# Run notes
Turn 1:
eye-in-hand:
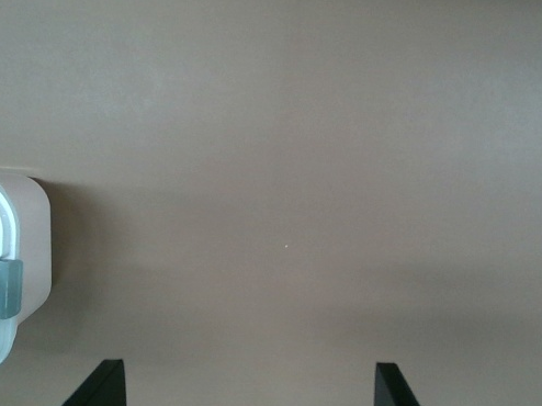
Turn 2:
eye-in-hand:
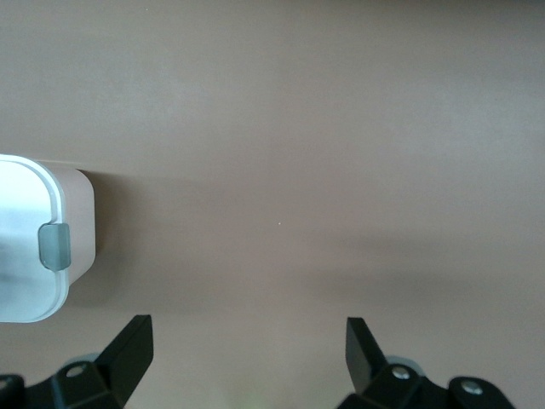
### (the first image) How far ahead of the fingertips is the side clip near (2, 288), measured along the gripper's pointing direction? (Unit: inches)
Along the gripper's pointing direction, the side clip near (2, 288) lies ahead of the fingertips by 11.1 inches.

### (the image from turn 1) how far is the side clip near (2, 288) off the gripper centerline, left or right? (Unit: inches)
The side-to-side move that centers the gripper on the side clip near (2, 288) is 11.2 inches left.

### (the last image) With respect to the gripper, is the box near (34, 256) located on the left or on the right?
The box near (34, 256) lies to the gripper's left.

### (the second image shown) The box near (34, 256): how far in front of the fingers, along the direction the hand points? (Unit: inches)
Moving straight along its axis, the tool tip reaches the level of the box near (34, 256) after 10.9 inches.

